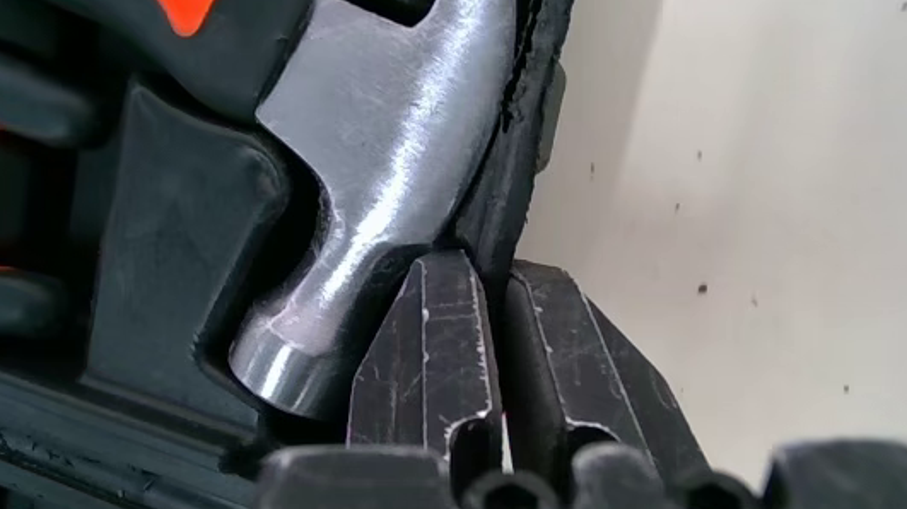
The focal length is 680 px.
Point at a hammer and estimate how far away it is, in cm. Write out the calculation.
Position in the image: (385, 156)
Edge pixels: (283, 73), (474, 175)
Size in the image = sqrt((474 - 283)^2 + (175 - 73)^2) = 217 px
True size ≈ 3.2 cm
Depth = focal length * true size / size in the image = 680 * 3.2 / 217 = 10.0 cm
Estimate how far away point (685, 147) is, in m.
0.149
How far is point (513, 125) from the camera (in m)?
0.102
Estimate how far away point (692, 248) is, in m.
0.149
